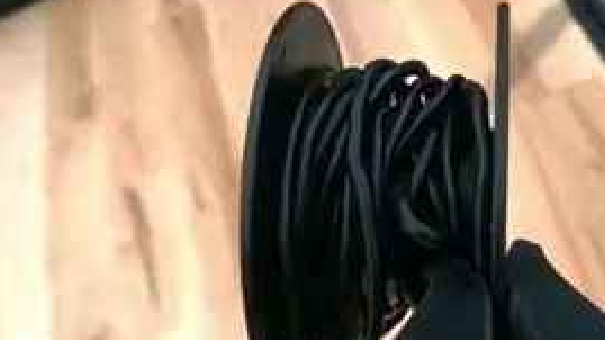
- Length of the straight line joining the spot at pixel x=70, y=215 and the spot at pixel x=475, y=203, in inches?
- about 17.8 in
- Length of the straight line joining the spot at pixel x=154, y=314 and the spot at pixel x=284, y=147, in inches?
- about 13.7 in
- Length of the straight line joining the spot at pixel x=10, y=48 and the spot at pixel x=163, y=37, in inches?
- about 6.0 in
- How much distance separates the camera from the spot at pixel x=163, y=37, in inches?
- about 23.4 in
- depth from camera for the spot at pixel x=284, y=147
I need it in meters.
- about 0.126 m
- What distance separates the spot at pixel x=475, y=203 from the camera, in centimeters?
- about 11.1 cm
